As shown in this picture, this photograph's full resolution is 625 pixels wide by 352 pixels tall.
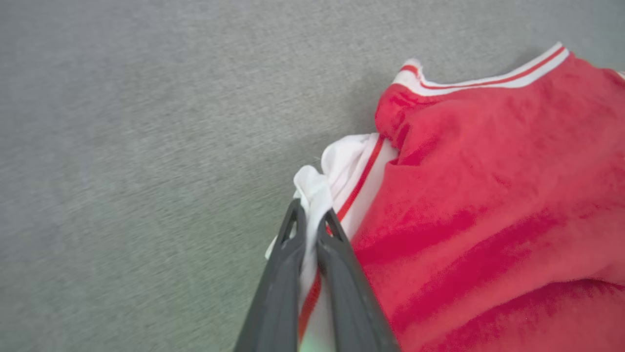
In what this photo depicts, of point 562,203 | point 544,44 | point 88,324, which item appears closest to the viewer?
point 88,324

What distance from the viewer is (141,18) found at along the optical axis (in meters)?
0.147

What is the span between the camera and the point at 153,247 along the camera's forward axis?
0.126 metres

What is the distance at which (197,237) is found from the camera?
130 millimetres

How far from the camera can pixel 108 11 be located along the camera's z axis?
0.145m

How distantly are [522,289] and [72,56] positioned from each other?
29.1cm

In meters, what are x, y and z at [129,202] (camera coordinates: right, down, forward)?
(-0.099, 0.018, 0.127)

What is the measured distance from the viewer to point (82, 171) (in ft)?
0.415

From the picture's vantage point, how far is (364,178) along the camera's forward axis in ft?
0.425

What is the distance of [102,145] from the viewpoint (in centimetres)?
13.0

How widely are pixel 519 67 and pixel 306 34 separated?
0.532 feet

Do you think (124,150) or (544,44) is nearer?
(124,150)

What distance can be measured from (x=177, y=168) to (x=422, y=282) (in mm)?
146

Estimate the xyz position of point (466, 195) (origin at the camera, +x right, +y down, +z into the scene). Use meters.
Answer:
(0.090, 0.015, 0.137)

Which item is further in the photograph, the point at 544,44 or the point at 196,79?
the point at 544,44

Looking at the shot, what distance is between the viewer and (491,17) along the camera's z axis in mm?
186

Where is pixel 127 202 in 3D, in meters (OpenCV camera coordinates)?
(-0.099, 0.018, 0.127)

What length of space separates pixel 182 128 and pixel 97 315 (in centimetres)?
10.7

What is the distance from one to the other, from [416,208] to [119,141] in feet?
0.553

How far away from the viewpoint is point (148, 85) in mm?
140

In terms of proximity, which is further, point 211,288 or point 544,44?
point 544,44

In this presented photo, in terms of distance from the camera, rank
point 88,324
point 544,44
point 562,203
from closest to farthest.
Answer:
1. point 88,324
2. point 562,203
3. point 544,44

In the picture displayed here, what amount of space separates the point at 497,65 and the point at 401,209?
5.77 inches
